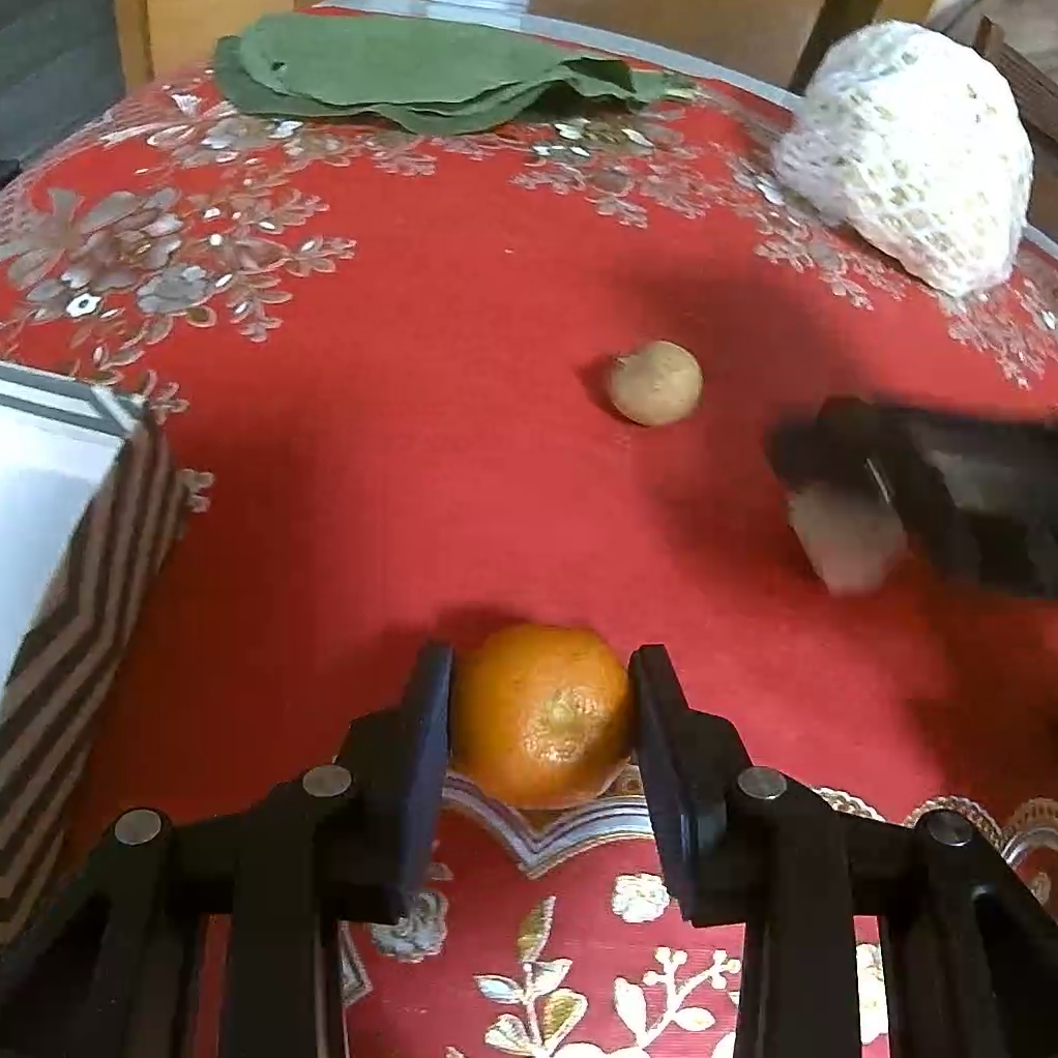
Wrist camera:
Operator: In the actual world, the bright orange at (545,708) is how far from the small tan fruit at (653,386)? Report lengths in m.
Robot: About 0.096 m, straight-line.
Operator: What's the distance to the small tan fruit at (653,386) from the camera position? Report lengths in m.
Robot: 0.164 m from the camera.
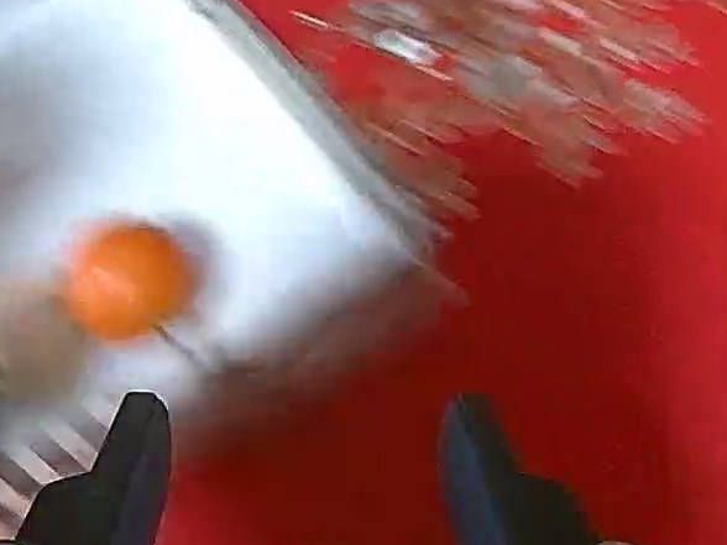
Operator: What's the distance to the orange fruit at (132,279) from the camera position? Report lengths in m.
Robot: 0.178 m from the camera.
